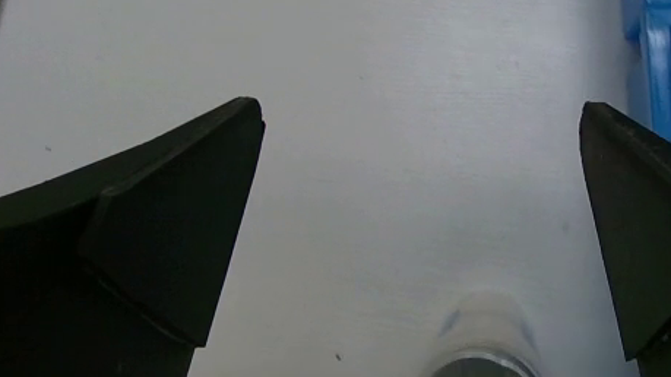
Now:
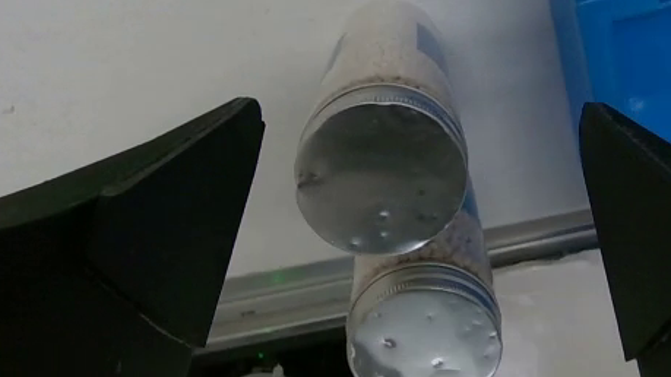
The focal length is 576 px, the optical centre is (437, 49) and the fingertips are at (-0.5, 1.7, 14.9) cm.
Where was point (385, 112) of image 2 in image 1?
[488, 365]
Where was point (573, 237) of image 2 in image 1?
out of view
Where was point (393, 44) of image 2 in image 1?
[500, 324]
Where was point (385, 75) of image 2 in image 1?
[491, 342]
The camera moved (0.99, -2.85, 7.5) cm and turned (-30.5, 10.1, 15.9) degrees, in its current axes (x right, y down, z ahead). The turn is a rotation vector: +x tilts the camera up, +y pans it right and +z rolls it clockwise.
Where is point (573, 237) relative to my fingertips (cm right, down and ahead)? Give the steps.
Match in image 1: out of view, so can't triangulate
Estimated depth ≈ 37.1 cm
Right of the camera = (x − centre x) × depth / focal length = (573 − 437) × 37.1 / 576 = 8.8 cm
Down from the camera = (y − centre y) × depth / focal length = (237 − 49) × 37.1 / 576 = 12.1 cm
Offset = (right, down, depth) − fingertips = (8.8, 12.1, 37.1) − (-0.5, 1.7, 14.9) = (9.3, 10.4, 22.2) cm
Between the fingers? no
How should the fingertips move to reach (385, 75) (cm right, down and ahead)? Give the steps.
Match in image 1: (491, 342)
Lens distortion: small
With the camera's turn undone = (491, 342) rotated by (30.5, -10.1, -15.9) degrees = (417, 6)
Parallax in y = 6 − 75 = -69 px
Pixels from centre = 6 − 49 = -43 px
Depth = (focal length × move down − pixels from centre × move ahead) / parallax = (576 × (-2.85) − (-43) × 7.5) / (-69) = (-1641.6 − (-322.5)) / (-69) = -1319.1 / (-69) = 19.1 cm
Right of the camera = (x − centre x) × depth / focal length = (385 − 437) × 19.1 / 576 = -1.7 cm
Down from the camera = (y − centre y) × depth / focal length = (75 − 49) × 19.1 / 576 = 0.9 cm
Offset = (right, down, depth) − fingertips = (-1.7, 0.9, 19.1) − (-0.5, 1.7, 14.9) = (-1.2, -0.8, 4.2) cm
Between the fingers? no
